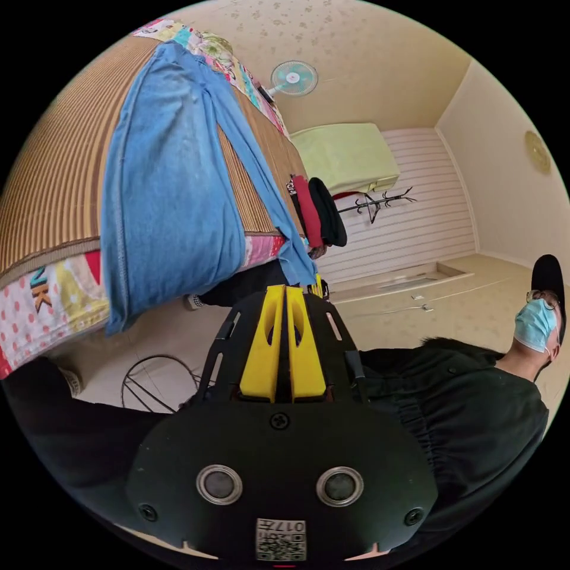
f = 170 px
Which is the more distant of pixel <156, 233> and pixel <403, 279>? Answer: Pixel <403, 279>
What depth would a depth sensor at the camera report for pixel <234, 346>? Answer: 0.08m
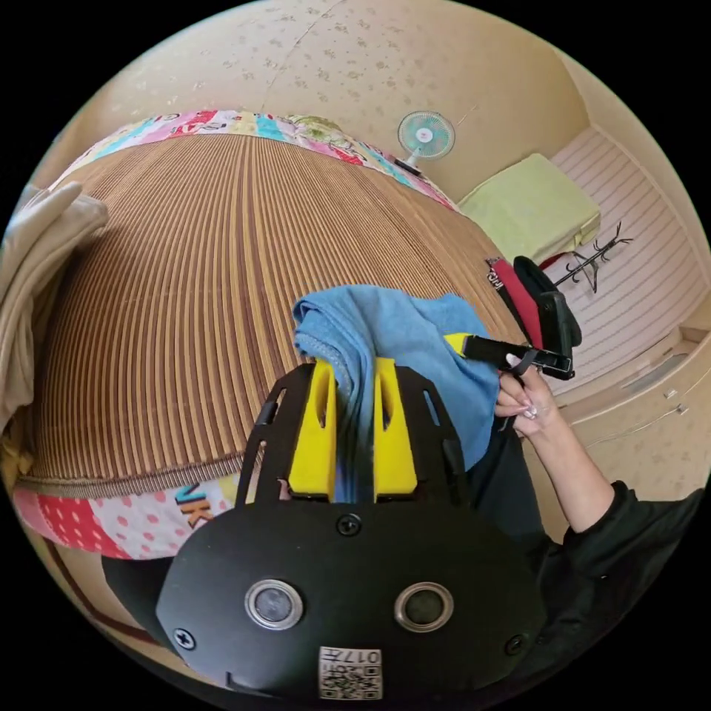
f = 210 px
Which is the more distant of pixel <222, 239> and pixel <466, 245>? Answer: Pixel <466, 245>
What depth would a depth sensor at the camera report for pixel <312, 192>? Answer: 0.37m
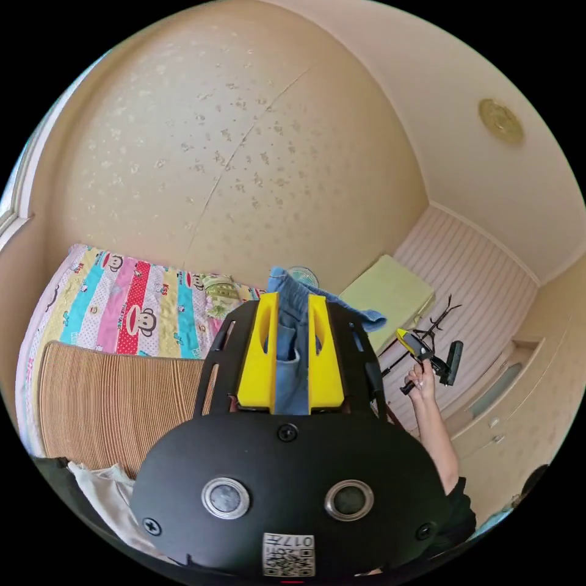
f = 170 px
Which is the more distant of pixel <431, 265> and pixel <272, 198>? Answer: Pixel <431, 265>
What depth would a depth sensor at the camera report for pixel <184, 285>? Answer: 1.19m
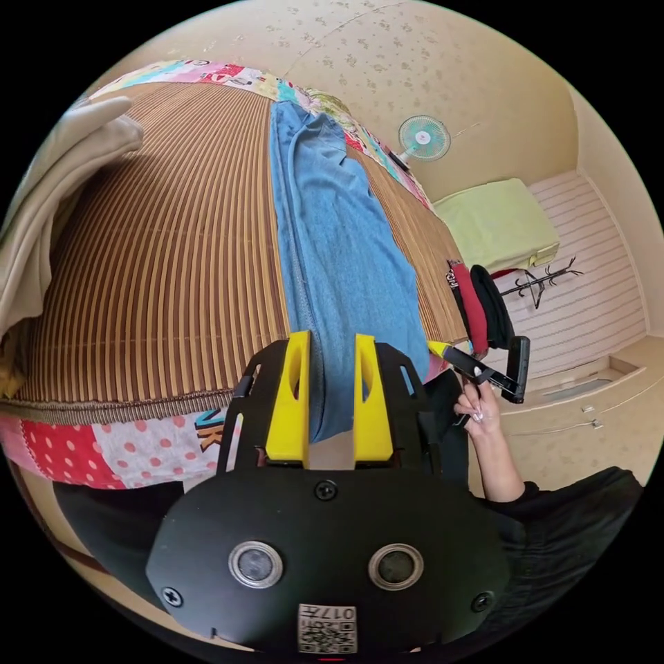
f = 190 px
Which is the more distant of pixel <218, 317> and pixel <314, 267>? Answer: Pixel <314, 267>
What depth would a depth sensor at the camera report for pixel <232, 238>? Answer: 0.20m
